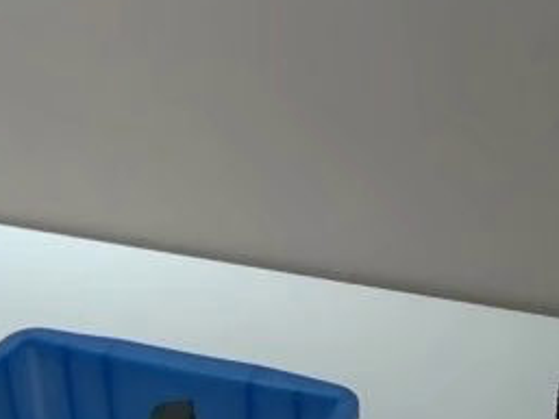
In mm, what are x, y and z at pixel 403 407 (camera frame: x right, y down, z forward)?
(72, 114, 489)

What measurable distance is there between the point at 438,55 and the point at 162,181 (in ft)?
0.777

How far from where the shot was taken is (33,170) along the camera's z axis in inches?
27.53

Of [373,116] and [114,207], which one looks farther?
[114,207]

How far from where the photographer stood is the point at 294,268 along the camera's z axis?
642mm

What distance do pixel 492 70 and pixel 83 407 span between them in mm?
310

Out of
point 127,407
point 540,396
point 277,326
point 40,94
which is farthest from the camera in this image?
point 40,94

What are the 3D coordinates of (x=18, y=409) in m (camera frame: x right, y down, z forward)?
(-0.127, 0.098, 0.431)

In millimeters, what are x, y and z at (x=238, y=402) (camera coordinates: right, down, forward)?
(-18, 89, 399)

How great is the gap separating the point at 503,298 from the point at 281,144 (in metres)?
0.189

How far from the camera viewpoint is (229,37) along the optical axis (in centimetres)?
58.9

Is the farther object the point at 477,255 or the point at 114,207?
the point at 114,207

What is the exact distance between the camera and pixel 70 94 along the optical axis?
25.82 inches

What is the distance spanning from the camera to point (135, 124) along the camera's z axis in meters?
0.646

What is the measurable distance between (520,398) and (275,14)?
0.291 m

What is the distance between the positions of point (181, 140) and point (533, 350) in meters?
0.291

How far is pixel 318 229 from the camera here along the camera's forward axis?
0.622 m

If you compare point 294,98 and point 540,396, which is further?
point 294,98

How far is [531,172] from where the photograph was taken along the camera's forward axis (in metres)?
0.543

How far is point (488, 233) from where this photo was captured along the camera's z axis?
22.51 inches

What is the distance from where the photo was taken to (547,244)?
559mm

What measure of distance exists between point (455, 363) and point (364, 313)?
0.262ft

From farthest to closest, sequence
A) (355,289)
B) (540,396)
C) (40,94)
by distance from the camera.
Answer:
(40,94), (355,289), (540,396)
